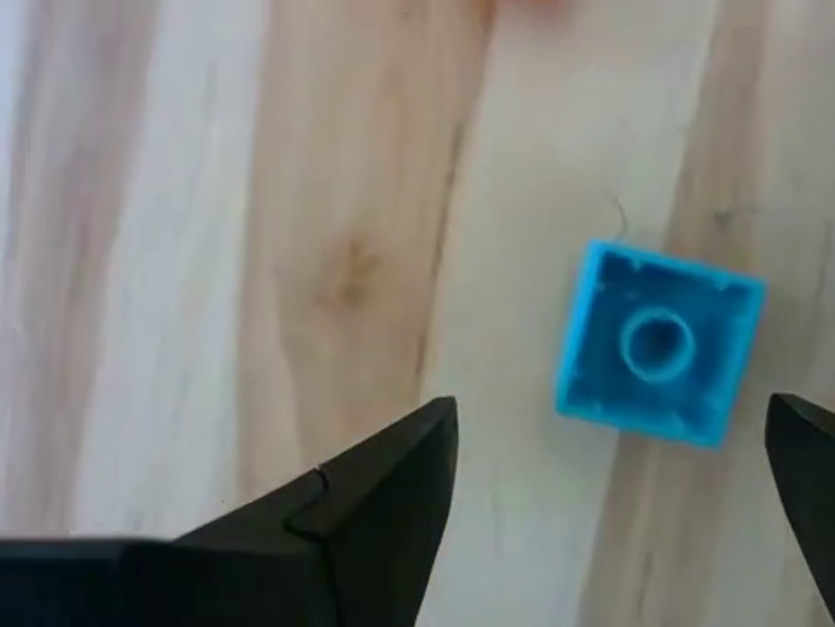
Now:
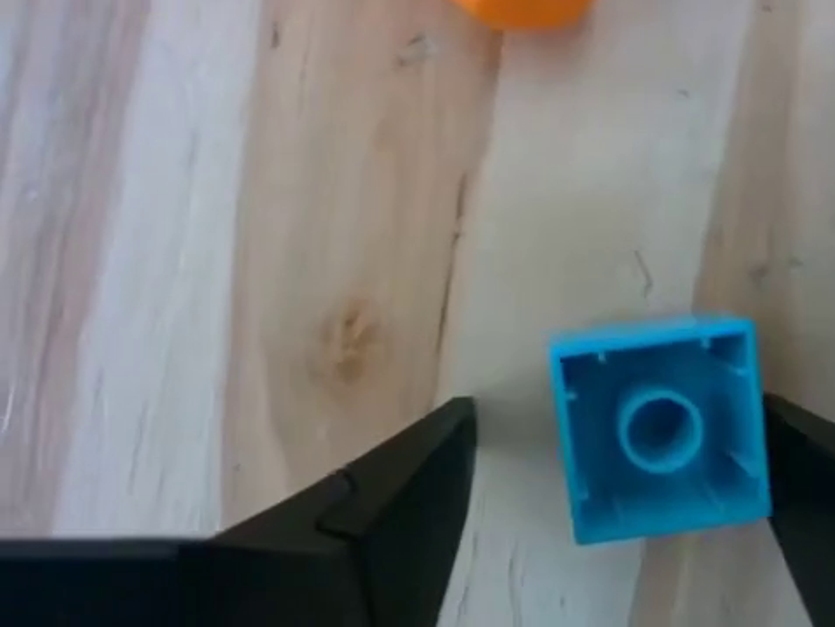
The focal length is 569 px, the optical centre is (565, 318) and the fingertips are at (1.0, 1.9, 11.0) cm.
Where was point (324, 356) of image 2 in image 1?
[330, 283]
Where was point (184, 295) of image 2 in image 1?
[204, 222]
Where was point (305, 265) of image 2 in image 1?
[314, 199]
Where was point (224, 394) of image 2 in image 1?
[240, 315]
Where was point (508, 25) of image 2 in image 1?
out of view
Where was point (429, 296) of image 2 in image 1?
[426, 230]
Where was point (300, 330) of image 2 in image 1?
[308, 259]
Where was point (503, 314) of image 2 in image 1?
[493, 249]
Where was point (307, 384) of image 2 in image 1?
[314, 309]
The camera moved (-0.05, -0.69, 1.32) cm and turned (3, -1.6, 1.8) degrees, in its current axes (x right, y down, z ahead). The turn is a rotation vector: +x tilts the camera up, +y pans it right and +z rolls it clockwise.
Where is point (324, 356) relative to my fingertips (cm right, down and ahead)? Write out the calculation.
Same point in image 1: (330, 283)
Lens distortion: small
With the camera's turn undone = (330, 283) rotated by (-3, 1.6, -1.8) degrees = (348, 320)
Shift in y = 320 - 356 = -36 px
Pixels from centre = 320 - 318 = 2 px
Depth = (focal length * move down - pixels from centre * move ahead) / shift = (569 * (-0.69) - 2 * 1.32) / (-36) = (-392.61 - 2.64) / (-36) = -395.25 / (-36) = 11.0 cm
Right of the camera = (x - centre x) * depth / focal length = (324 - 565) * 11.0 / 569 = -4.7 cm
Down from the camera = (y - centre y) * depth / focal length = (356 - 318) * 11.0 / 569 = 0.7 cm
From the fingertips = (right, down, depth) - fingertips = (-4.7, 0.7, 11.0) - (1.0, 1.9, 11.0) = (-5.7, -1.2, 0.0) cm
Is that point where the fingertips would close? no
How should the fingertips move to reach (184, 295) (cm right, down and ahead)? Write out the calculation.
Same point in image 1: (204, 222)
Lens distortion: small
With the camera's turn undone = (204, 222) rotated by (-3, 1.6, -1.8) degrees = (226, 265)
Shift in x = 226 - 184 = 42 px
Pixels from centre = 226 - 565 = -339 px
Depth = (focal length * move right - pixels from centre * move ahead) / shift = (569 * (-0.05) - (-339) * 1.32) / 42 = (-28.45 - (-447.48)) / 42 = 419.03 / 42 = 10.0 cm
Right of the camera = (x - centre x) * depth / focal length = (184 - 565) * 10.0 / 569 = -6.7 cm
Down from the camera = (y - centre y) * depth / focal length = (295 - 318) * 10.0 / 569 = -0.4 cm
From the fingertips = (right, down, depth) - fingertips = (-6.7, -0.4, 10.0) - (1.0, 1.9, 11.0) = (-7.7, -2.3, -1.0) cm
Is that point where the fingertips would close? no
